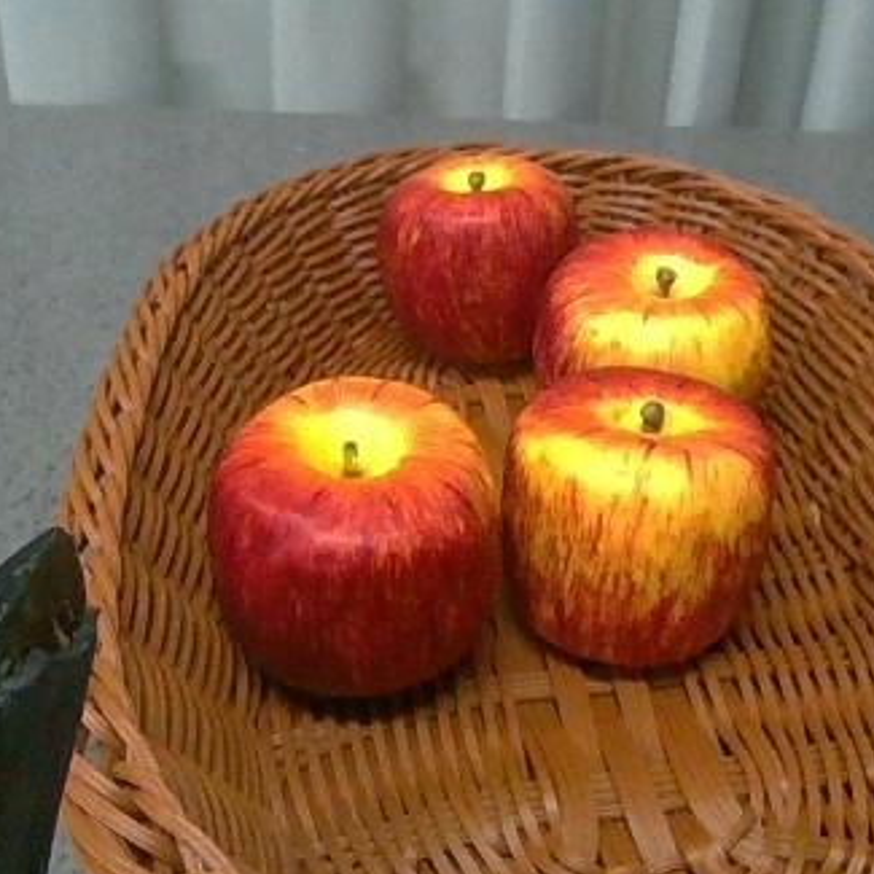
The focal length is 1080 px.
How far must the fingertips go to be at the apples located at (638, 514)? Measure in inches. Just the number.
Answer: 5.7
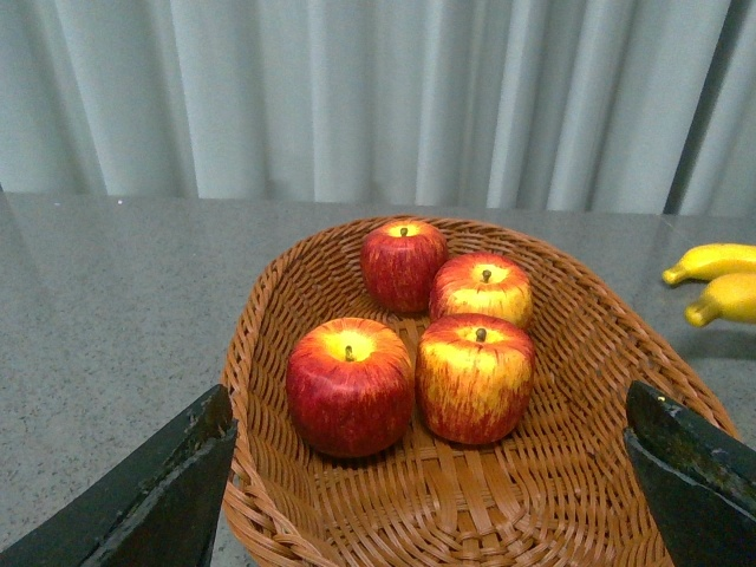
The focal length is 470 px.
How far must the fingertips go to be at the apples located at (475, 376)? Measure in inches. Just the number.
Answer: 5.8
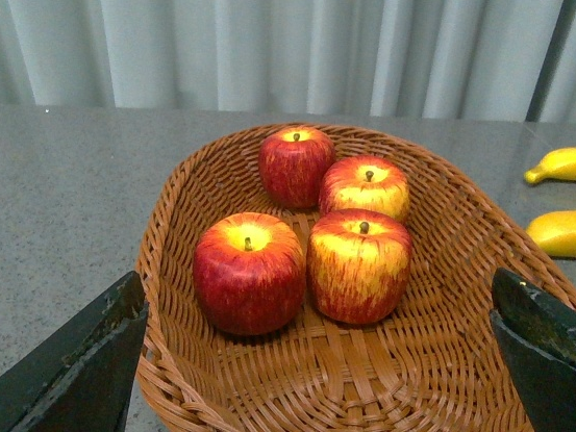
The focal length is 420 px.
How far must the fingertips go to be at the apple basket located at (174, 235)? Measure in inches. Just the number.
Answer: 7.7
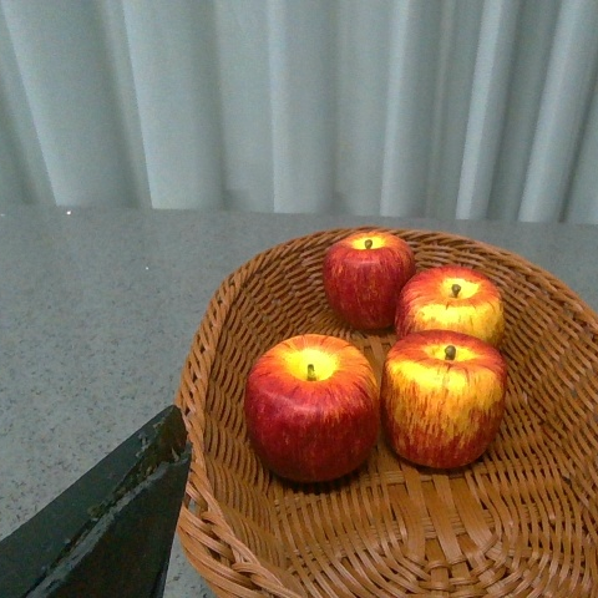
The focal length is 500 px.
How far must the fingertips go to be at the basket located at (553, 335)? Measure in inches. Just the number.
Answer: 10.0
